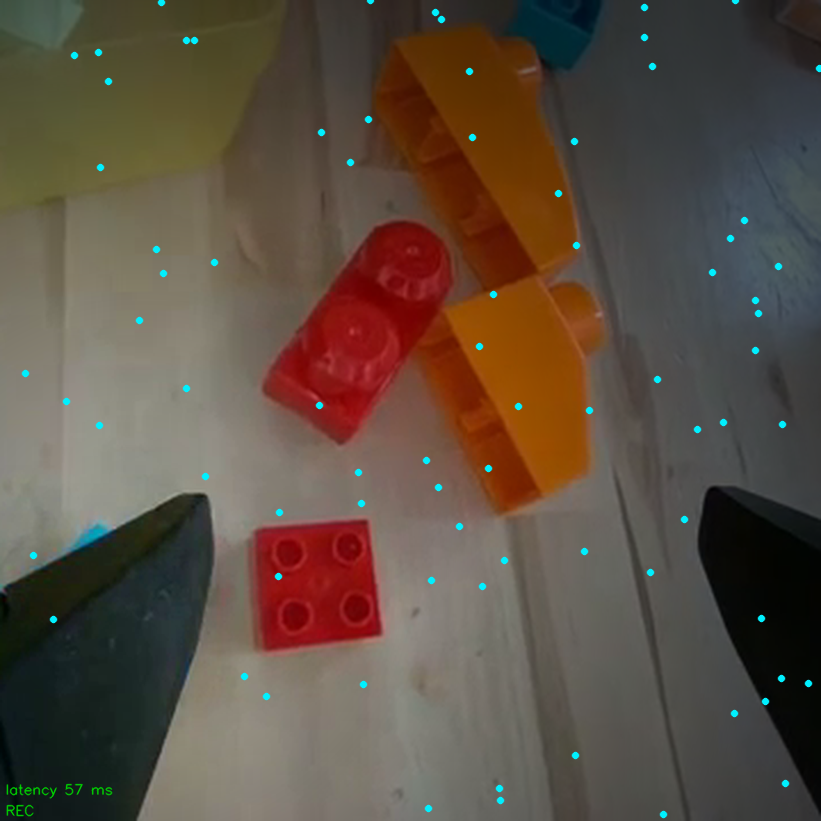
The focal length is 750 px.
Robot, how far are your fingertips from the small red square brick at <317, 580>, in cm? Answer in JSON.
{"value_cm": 10}
